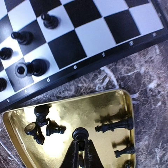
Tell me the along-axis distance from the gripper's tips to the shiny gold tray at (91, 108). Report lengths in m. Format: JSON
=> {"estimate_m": 0.055}
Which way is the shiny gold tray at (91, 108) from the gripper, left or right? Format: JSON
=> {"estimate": "right"}
